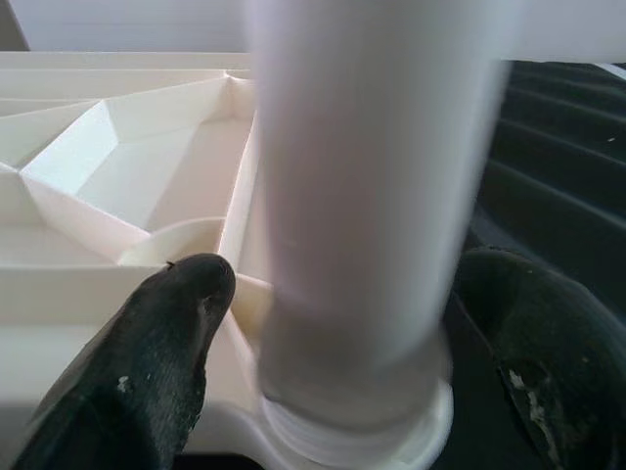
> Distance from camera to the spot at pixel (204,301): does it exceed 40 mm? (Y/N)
Y
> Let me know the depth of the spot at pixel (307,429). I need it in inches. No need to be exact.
3 in
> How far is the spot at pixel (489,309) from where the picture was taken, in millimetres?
80 mm
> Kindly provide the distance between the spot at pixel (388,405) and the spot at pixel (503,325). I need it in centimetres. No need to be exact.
3 cm
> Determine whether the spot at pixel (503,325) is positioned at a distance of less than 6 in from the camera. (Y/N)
Y
